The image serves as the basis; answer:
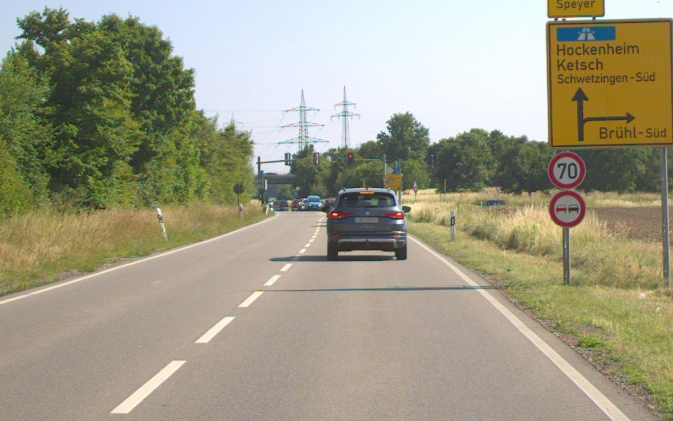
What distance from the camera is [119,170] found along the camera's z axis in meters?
64.5

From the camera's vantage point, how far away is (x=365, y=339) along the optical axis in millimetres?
19567

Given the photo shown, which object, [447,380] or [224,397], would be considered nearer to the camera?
[224,397]

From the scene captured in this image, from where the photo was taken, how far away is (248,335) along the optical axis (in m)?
19.9

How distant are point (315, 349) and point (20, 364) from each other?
290 cm

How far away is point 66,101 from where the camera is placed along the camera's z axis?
2670 inches

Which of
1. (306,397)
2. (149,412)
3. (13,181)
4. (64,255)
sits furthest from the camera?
(13,181)

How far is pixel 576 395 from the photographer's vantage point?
14243 millimetres

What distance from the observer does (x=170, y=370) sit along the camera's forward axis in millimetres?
16145

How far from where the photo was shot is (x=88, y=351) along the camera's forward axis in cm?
1813

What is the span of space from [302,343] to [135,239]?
102 feet

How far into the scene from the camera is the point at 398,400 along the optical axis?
1393 cm

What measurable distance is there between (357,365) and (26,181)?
35.6 meters

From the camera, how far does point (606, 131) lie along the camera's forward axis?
3061 cm

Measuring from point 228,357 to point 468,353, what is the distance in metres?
2.27

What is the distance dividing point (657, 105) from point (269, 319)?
33.6 ft

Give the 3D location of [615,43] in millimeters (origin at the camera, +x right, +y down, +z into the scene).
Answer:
(4383, -2610, 30541)

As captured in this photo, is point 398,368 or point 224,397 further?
point 398,368

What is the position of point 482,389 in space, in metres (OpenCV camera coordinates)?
(1.10, 1.33, 14.63)

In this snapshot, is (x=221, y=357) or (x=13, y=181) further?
(x=13, y=181)

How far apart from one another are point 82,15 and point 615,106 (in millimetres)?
39684

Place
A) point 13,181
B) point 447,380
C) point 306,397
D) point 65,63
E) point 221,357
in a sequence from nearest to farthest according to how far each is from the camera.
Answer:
1. point 306,397
2. point 447,380
3. point 221,357
4. point 13,181
5. point 65,63

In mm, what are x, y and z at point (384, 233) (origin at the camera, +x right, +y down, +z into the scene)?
(1028, 497, 41908)
